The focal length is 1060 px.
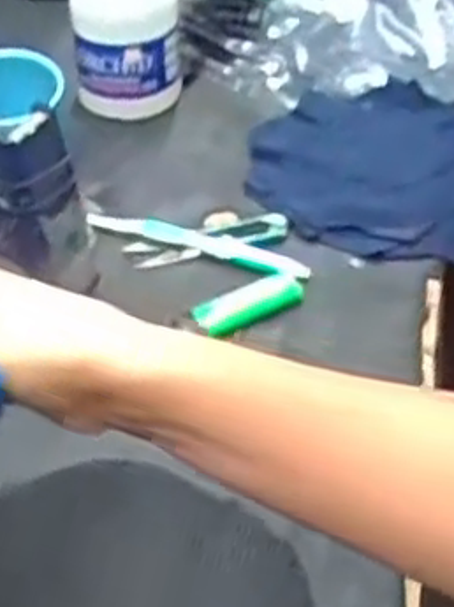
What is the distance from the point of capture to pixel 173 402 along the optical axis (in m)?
0.380

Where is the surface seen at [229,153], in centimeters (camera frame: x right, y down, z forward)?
(0.1, -10.9, 77.0)

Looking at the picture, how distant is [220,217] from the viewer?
2.286ft

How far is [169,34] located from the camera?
2.514ft

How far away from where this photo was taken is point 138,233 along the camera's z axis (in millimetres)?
679

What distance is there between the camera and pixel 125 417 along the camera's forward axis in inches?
15.17

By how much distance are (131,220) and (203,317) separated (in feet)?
0.330

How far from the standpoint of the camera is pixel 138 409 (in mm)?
383

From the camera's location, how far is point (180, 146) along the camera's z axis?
77.9cm

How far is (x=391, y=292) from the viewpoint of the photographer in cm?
66.1

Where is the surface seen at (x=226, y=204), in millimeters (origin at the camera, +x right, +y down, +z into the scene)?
(-1, -66, 708)

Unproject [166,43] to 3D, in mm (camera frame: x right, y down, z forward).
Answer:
(-45, -191, 772)

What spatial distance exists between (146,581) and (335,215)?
0.964ft

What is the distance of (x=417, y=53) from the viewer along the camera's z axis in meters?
0.796

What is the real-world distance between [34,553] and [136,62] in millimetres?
394
